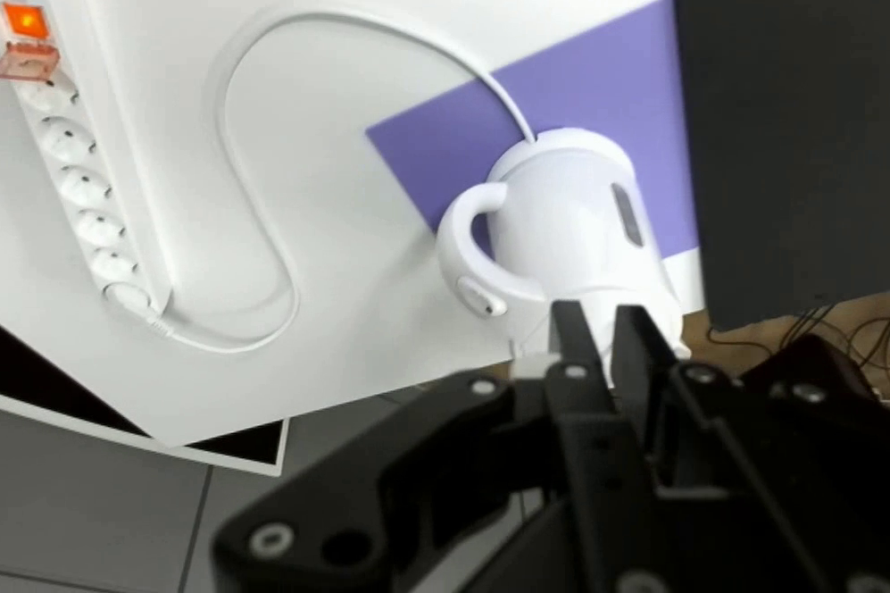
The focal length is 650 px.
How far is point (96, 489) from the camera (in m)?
1.185
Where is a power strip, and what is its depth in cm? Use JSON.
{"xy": [70, 148], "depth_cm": 49.3}
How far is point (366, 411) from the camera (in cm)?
160.2
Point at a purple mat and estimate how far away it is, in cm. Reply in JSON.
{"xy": [445, 158], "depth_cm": 55.5}
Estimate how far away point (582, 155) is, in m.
0.520
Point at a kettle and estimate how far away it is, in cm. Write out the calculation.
Pixel: (569, 230)
Opposite edges: (458, 297), (651, 231)
Size in the image = √((651 − 458)² + (297 − 231)²) = 204 px
True size ≈ 14.9 cm
Depth = focal length × true size ÷ size in the image = 650 × 14.9 ÷ 204 = 47.5 cm
